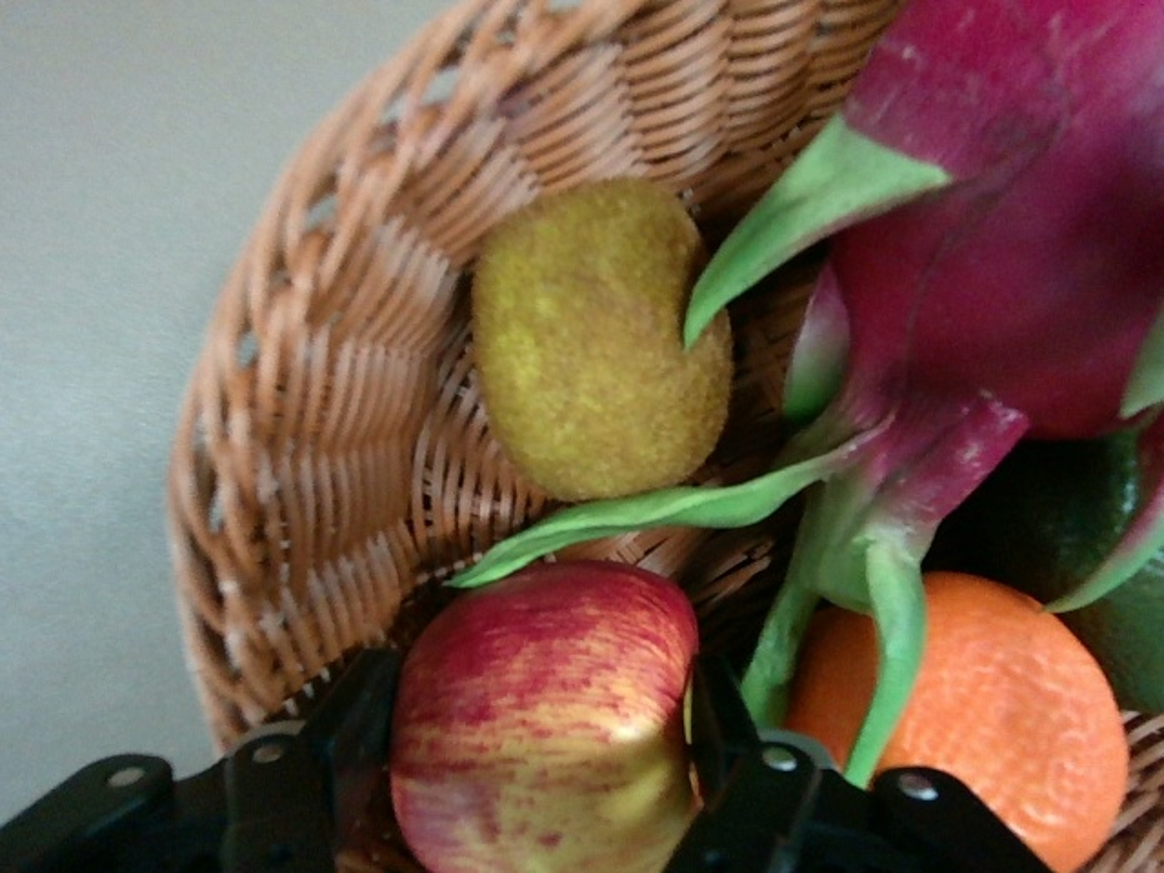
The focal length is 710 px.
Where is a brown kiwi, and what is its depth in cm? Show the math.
Pixel: (593, 335)
Opposite edges: (564, 191), (639, 491)
Span in pixels = sqrt((639 - 564)**2 + (491 - 191)**2) = 309 px
True span ~ 6.2 cm
Depth = focal length * true span / span in pixels = 710 * 6.2 / 309 = 14.2 cm
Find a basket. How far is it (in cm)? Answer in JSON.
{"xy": [308, 419], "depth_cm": 13.5}
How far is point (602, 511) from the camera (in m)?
0.15
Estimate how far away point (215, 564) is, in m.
0.12
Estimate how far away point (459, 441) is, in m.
0.18
